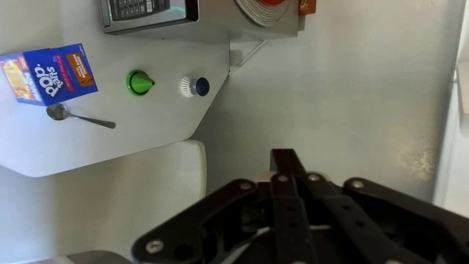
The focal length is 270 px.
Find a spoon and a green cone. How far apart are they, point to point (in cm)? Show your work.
Spoon: pixel (80, 116), depth ≈ 63.3 cm
Green cone: pixel (140, 82), depth ≈ 71.0 cm
Gap across the image ≈ 14.8 cm
Depth gap = 71.0 − 63.3 = 7.7 cm
Straight-line distance = √(gap across the image² + depth gap²) = √(14.8² + 7.7²) = 16.7 cm
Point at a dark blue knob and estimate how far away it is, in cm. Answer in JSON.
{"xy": [203, 87], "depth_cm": 85.2}
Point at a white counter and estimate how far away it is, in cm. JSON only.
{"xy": [146, 124], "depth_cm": 78.4}
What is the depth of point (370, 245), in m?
0.077
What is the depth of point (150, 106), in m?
0.787
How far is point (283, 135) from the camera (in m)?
0.978
